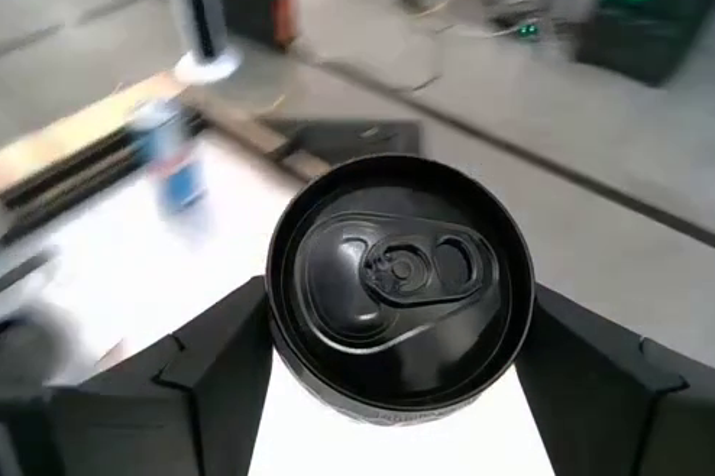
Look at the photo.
- In a photo editor, should I drag the black-topped can @ (398, 272) right or left to bring it horizontally closer to the blue-tabbed can @ (158, 126)?
- left
- To crop the black-topped can @ (398, 272) out of the photo while keeping the blue-tabbed can @ (158, 126), which edge should you trim from: bottom or top?
- bottom
- If a bug swapped left and right in a detector, which object would it wrongly call the left one, the blue-tabbed can @ (158, 126) or the black-topped can @ (398, 272)?
- the black-topped can
- Judging sizes from this photo as if everything were the same distance away, would you underestimate or overestimate the size of the blue-tabbed can @ (158, 126) relative to the black-topped can @ (398, 272)?
- underestimate
- If this photo were converted to a disparity image with closer points shown lighter, which would be lighter, the blue-tabbed can @ (158, 126) or the black-topped can @ (398, 272)?
- the black-topped can
